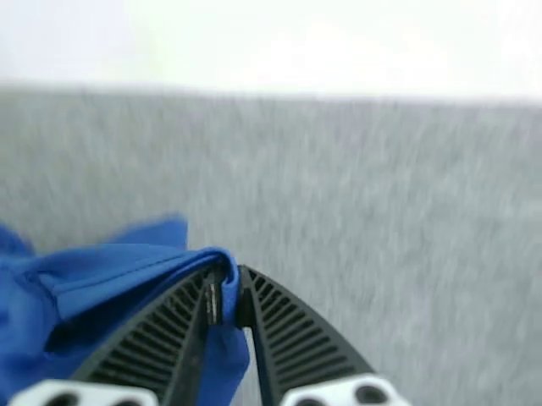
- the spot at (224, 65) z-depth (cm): 43
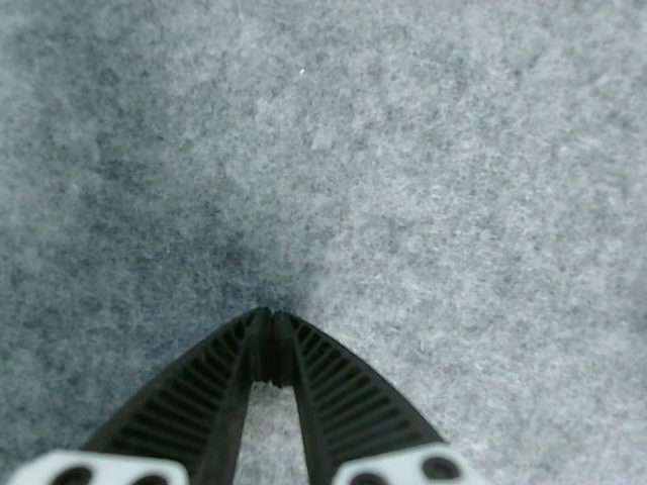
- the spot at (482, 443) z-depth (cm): 13
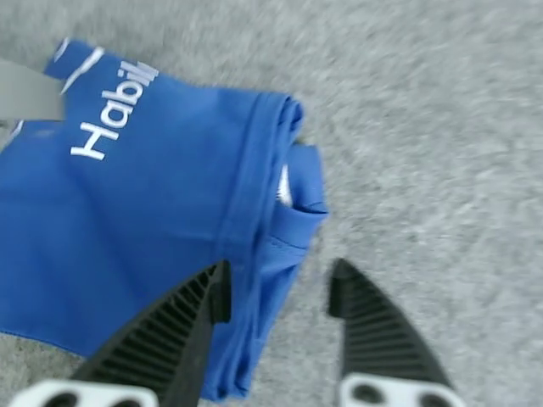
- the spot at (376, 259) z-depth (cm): 20
